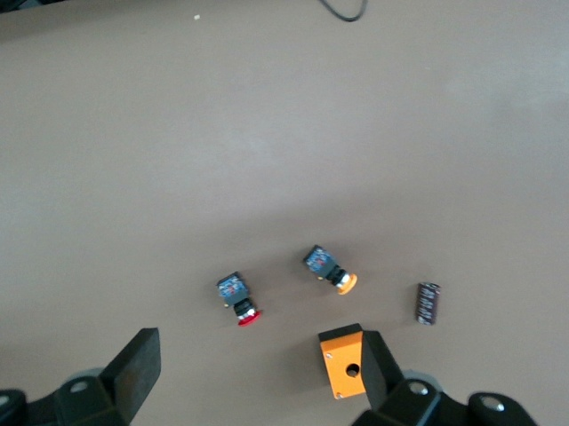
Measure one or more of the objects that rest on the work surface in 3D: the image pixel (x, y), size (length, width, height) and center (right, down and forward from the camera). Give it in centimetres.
- small toy figure: [319, 261]; [8.4, 3.8, 2.9]; [6.9, 8.7, 53.4] cm
- small toy figure: [233, 288]; [7.8, 4.0, 3.1]; [-7.1, 13.2, 53.3] cm
- black battery: [428, 296]; [6.4, 2.5, 2.8]; [22.7, 14.4, 54.8] cm

